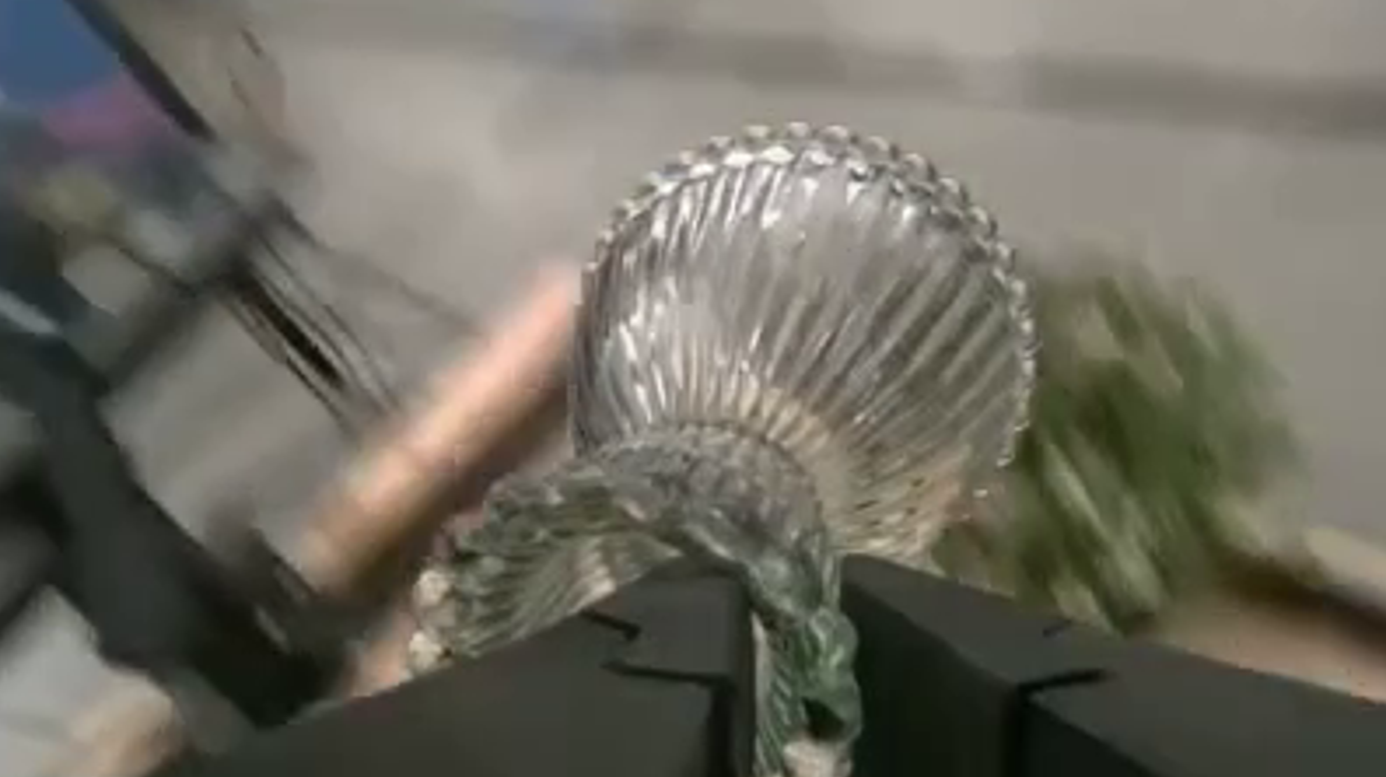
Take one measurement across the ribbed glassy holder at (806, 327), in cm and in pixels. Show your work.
Real span ~ 5.1 cm
Edges: (572, 364), (928, 552)
Span in the image = sqrt((928 - 572)**2 + (552 - 364)**2) = 403 px
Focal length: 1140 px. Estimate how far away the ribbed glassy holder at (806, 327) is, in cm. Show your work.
Depth = focal length * real span / span in the image = 1140 * 5.1 / 403 = 14.4 cm
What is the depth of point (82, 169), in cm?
101.5
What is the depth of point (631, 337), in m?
0.142
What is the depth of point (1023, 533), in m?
0.433
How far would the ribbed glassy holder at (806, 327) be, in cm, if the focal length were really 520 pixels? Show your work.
Depth = focal length * real span / span in the image = 520 * 5.1 / 403 = 6.6 cm
